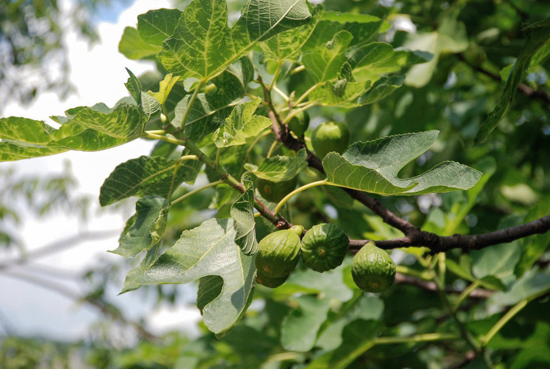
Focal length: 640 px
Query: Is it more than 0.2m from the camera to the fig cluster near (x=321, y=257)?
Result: Yep
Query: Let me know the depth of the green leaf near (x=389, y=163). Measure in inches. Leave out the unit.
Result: 21.1
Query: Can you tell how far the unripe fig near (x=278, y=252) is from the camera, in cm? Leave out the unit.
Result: 50.5
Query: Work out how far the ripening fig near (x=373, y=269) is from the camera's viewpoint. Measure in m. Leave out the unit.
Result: 0.517
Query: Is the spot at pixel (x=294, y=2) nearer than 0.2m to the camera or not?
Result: Nope
